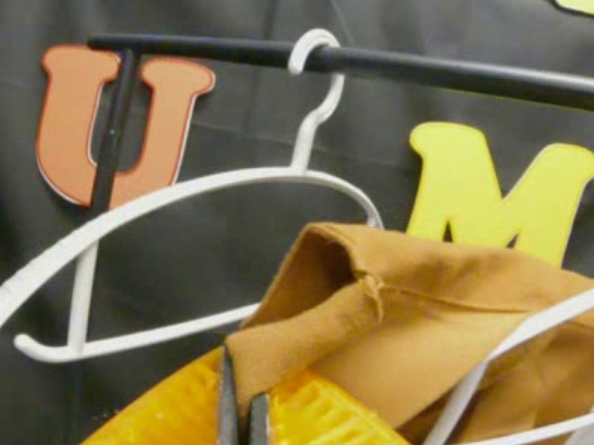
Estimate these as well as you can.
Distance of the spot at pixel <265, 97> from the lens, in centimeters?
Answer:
69.2 cm.
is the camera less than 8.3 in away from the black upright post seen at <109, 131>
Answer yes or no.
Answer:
No.
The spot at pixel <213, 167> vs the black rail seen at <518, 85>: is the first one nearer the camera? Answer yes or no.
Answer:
No.
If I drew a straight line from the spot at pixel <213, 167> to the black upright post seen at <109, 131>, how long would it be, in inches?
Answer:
15.0 in.
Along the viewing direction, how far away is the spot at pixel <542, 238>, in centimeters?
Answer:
70.4 cm.
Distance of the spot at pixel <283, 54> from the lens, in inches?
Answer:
9.7 in.
